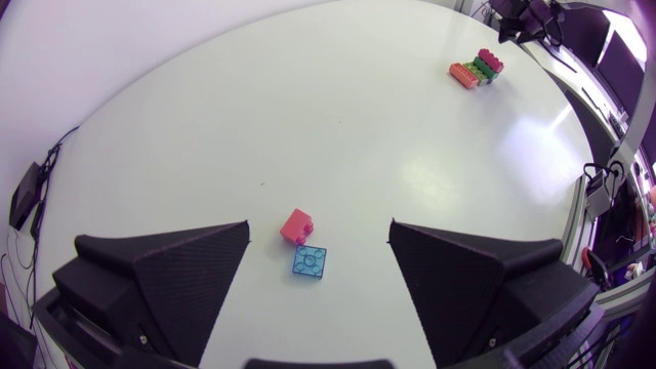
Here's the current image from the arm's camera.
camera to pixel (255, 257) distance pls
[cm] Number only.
24.4

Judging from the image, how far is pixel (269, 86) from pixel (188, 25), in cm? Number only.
34.3

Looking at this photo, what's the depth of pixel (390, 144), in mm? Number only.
321

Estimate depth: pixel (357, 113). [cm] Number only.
35.3

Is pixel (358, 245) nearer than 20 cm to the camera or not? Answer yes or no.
no

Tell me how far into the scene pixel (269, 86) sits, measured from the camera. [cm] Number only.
39.2

